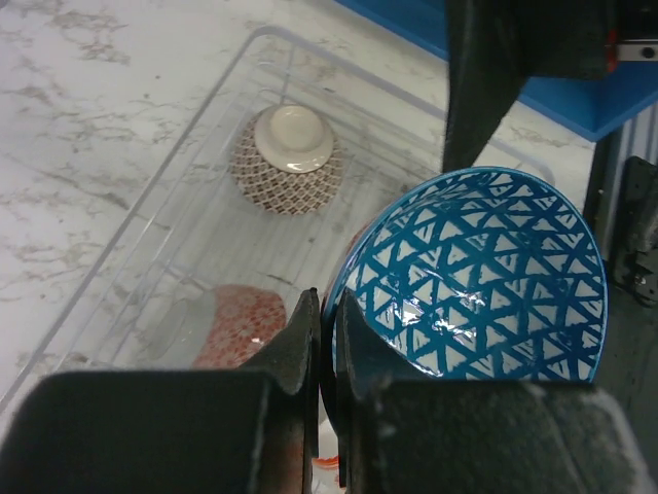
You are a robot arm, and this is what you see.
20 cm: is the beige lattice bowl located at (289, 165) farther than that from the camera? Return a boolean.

true

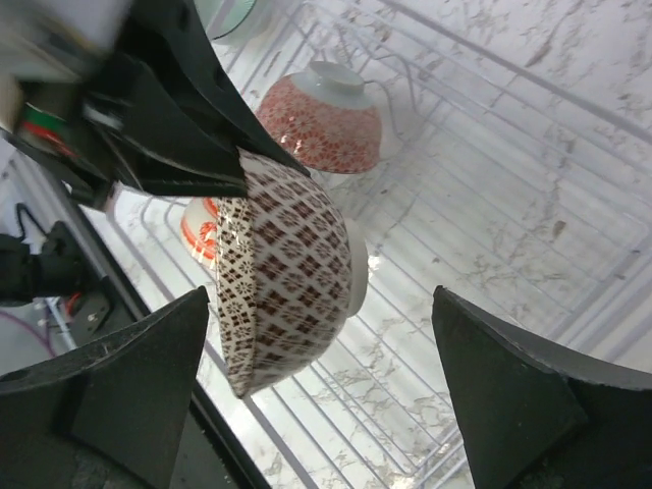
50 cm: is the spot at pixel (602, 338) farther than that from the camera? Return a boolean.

false

